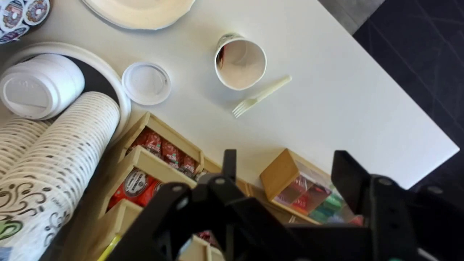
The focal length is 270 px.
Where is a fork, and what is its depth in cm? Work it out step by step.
Pixel: (261, 96)
Endpoints: (233, 113), (289, 75)
Apparent size = sqrt((289 - 233)^2 + (113 - 75)^2) = 68 px
Real size: about 14.8 cm
Distance from the camera = focal length * real size / apparent size = 270 * 14.8 / 68 = 58.8 cm
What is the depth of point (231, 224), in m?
0.101
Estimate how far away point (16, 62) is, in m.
0.467
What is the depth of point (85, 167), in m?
0.382
